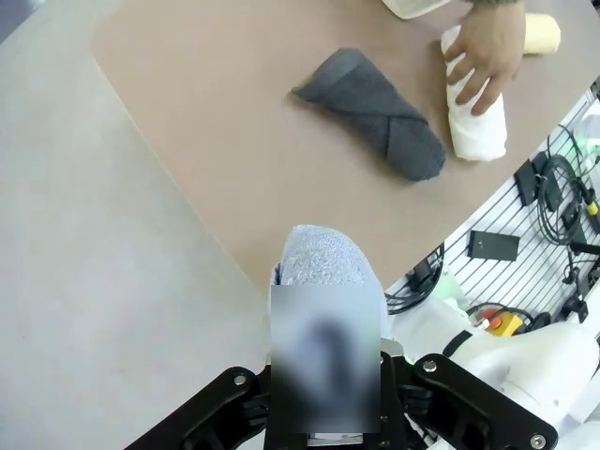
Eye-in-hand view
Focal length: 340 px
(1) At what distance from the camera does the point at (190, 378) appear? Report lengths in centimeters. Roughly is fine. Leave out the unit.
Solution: 131
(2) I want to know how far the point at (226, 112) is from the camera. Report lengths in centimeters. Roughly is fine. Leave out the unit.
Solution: 44
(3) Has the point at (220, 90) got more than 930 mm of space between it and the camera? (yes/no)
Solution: no
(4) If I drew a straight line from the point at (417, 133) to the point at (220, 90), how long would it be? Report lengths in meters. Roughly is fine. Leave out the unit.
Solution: 0.27
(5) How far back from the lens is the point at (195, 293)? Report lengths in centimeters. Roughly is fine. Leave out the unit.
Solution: 129
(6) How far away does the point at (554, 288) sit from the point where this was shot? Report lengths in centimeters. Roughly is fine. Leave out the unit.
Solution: 74
